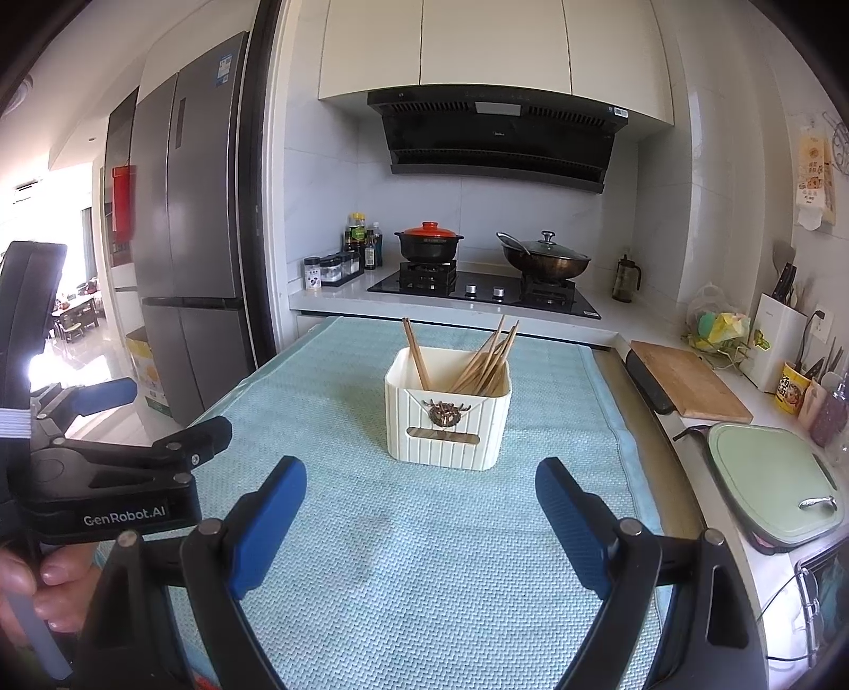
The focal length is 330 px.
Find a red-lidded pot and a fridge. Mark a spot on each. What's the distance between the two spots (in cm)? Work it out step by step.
Red-lidded pot: at (429, 243), depth ~ 107.8 cm
Fridge: at (190, 278), depth ~ 103.5 cm
Offset across the image ~ 95.2 cm
Depth offset = 107.8 - 103.5 = 4.3 cm
Distance = sqrt(offset across the image**2 + depth offset**2) = sqrt(95.2**2 + 4.3**2) = 95.3 cm
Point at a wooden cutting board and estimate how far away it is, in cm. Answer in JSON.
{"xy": [694, 389], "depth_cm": 48.7}
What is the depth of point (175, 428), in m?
1.539
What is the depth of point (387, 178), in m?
1.303
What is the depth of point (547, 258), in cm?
93.8
